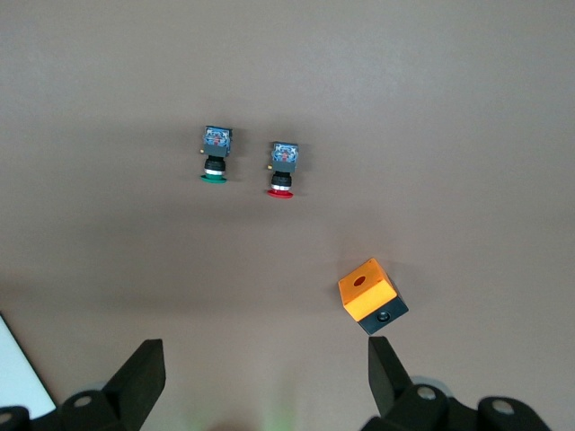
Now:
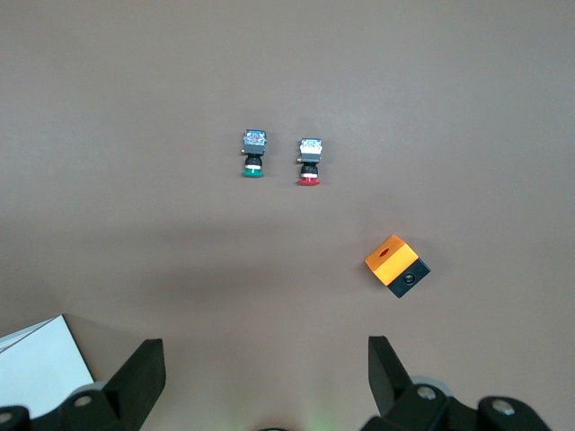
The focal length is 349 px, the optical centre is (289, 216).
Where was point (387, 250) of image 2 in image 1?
[363, 278]
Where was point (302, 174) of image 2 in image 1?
[272, 184]
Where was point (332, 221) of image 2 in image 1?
[305, 237]
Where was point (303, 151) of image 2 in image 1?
[275, 158]
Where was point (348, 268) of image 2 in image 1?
[318, 288]
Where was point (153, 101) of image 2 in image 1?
[91, 78]
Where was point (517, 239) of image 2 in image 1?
[510, 272]
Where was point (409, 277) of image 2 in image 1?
[383, 315]
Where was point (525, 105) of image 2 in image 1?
[550, 121]
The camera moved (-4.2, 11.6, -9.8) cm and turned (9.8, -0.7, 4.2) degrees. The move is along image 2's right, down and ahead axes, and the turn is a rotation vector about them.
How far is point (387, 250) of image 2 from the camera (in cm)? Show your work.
Same point in image 1: (363, 278)
Lens distortion: small
Without the rotation = (363, 278) rotated by (-9.8, 0.7, -4.2) degrees = (378, 336)
Parallax in y = 336 − 250 = 86 px
Pixels from centre = 336 − 216 = 120 px
Depth = (focal length × move down − pixels from centre × move ahead) ÷ parallax = (349 × 11.6 − 120 × (-9.8)) ÷ 86 = (4048.4 − (-1176)) ÷ 86 = 5224.4 ÷ 86 = 60.7 cm
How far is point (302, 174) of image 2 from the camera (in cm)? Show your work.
Same point in image 1: (272, 184)
Lens distortion: small
Without the rotation = (272, 184) rotated by (-9.8, 0.7, -4.2) degrees = (276, 245)
Parallax in y = 245 − 174 = 71 px
Pixels from centre = 245 − 216 = 29 px
Depth = (focal length × move down − pixels from centre × move ahead) ÷ parallax = (349 × 11.6 − 29 × (-9.8)) ÷ 71 = (4048.4 − (-284.2)) ÷ 71 = 4332.6 ÷ 71 = 61.0 cm
